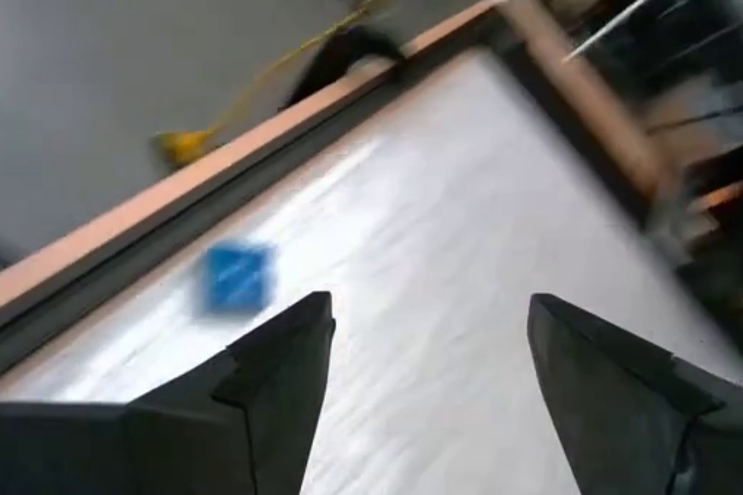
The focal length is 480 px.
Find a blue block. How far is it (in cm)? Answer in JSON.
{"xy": [235, 260], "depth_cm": 25.4}
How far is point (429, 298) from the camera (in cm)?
33.3
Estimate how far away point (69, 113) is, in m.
1.091
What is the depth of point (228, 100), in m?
1.344
